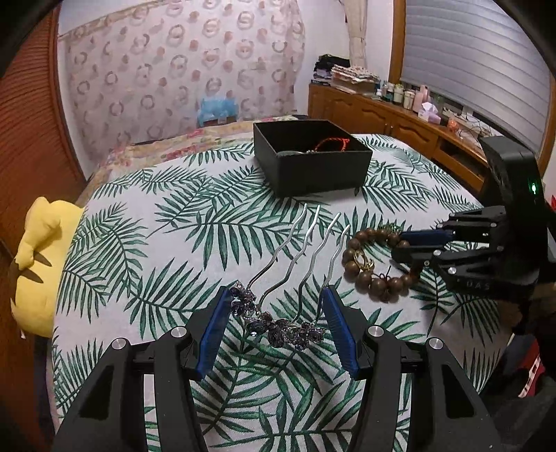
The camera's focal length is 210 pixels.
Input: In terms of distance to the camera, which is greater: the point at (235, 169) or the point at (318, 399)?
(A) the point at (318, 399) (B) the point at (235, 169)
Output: (B)
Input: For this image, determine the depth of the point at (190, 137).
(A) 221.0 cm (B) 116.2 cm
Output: (B)
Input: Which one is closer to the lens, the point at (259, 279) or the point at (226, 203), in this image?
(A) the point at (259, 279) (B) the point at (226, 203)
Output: (A)
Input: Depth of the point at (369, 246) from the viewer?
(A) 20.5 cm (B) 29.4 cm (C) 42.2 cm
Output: (A)
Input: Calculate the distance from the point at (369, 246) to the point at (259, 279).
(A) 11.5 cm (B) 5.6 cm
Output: (A)
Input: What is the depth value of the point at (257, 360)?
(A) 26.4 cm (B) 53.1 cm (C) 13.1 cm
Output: (C)
